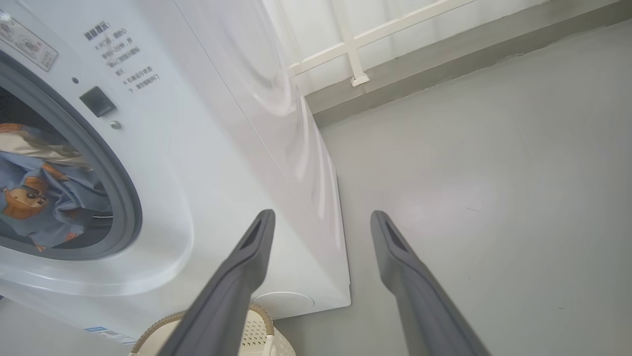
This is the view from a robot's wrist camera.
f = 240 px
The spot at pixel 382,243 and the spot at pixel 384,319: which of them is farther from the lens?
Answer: The spot at pixel 384,319
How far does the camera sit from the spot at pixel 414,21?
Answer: 0.930 m
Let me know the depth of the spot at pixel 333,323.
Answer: 0.466 m
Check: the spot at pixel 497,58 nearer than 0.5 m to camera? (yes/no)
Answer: No
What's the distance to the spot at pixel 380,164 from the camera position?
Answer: 0.732 m
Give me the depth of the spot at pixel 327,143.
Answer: 0.944 m
